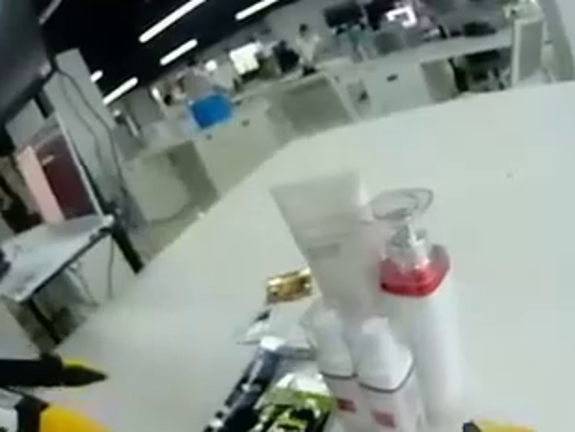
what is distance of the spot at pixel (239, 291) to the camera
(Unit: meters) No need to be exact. It's about 0.55 m away.
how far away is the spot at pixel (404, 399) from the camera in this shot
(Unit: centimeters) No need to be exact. Roughly 21 cm from the viewpoint.
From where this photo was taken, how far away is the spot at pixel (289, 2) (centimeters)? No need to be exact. Depth: 467 cm.
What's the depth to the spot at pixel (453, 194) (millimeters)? Close to 562 mm.
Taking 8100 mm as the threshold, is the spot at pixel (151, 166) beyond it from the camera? no
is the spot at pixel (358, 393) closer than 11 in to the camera yes
